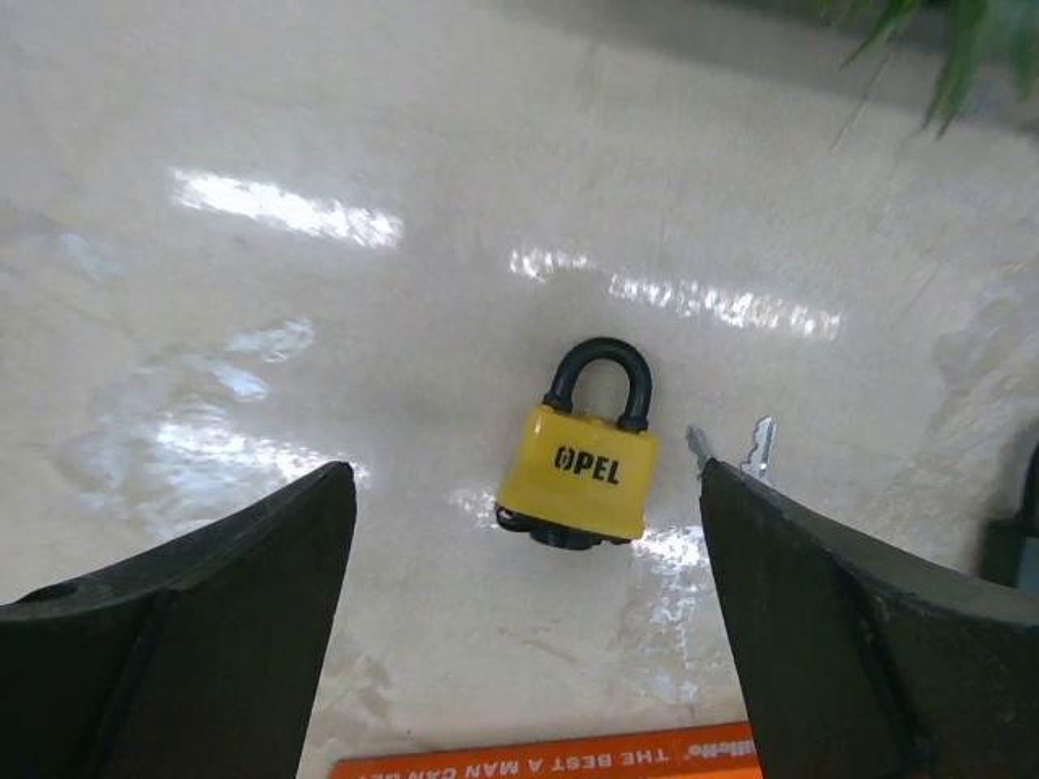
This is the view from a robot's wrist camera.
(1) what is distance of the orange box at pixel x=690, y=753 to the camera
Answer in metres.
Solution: Around 0.230 metres
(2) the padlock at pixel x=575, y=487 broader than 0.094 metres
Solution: No
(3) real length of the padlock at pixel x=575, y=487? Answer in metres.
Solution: Around 0.070 metres
